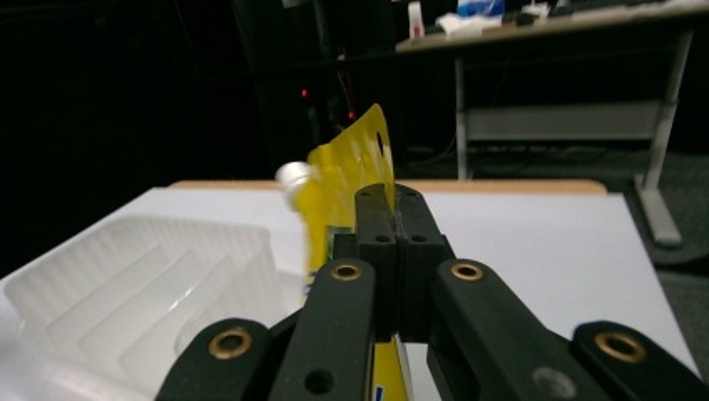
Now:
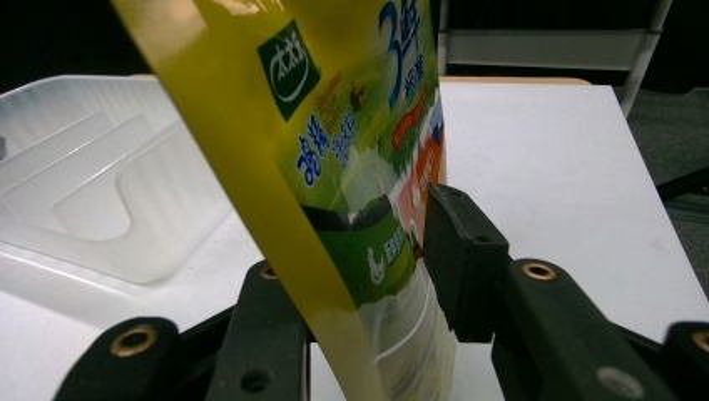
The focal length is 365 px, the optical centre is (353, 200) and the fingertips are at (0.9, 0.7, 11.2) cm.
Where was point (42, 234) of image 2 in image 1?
[110, 385]
